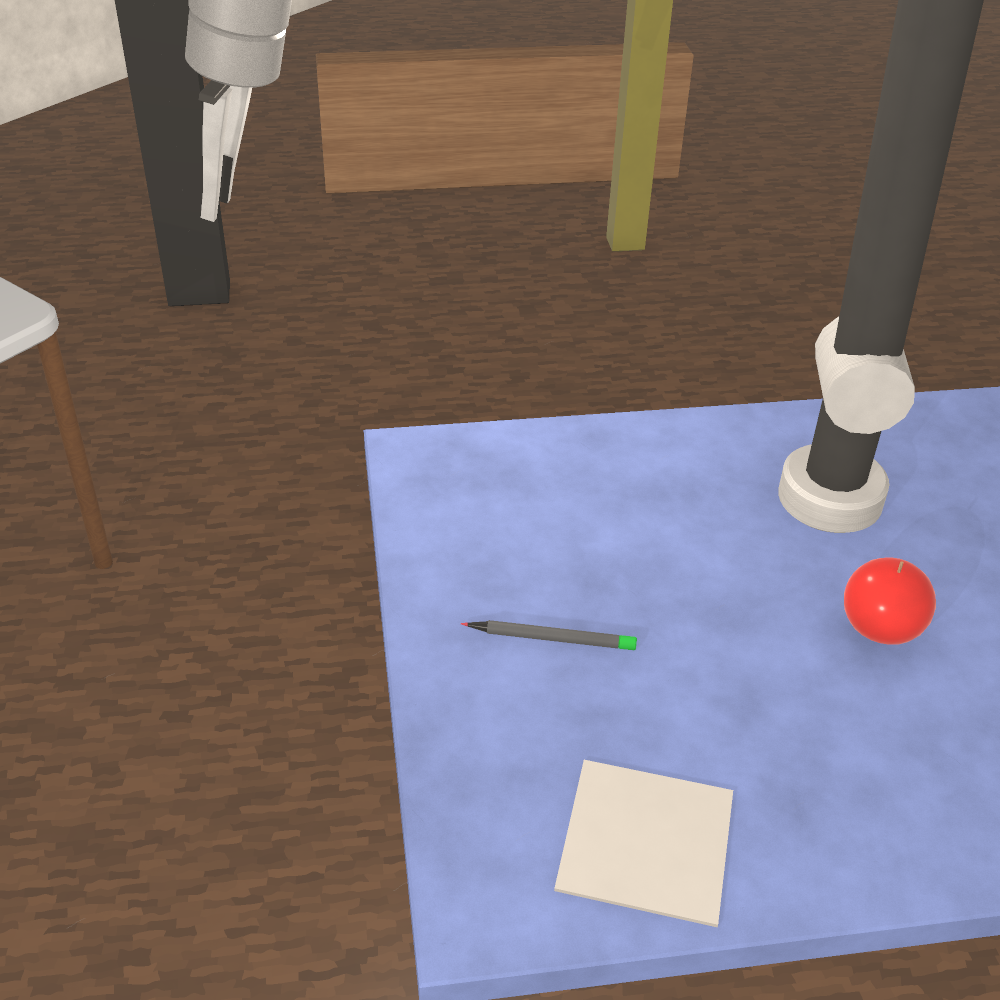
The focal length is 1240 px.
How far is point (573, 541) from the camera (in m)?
1.091
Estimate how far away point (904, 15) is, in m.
0.844
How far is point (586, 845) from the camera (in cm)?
85.2
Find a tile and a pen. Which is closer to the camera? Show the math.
Tile: pixel (647, 843), depth ~ 85.5 cm
Pen: pixel (555, 634), depth ~ 99.3 cm
Compare the depths: 85.5 < 99.3
Closer: tile
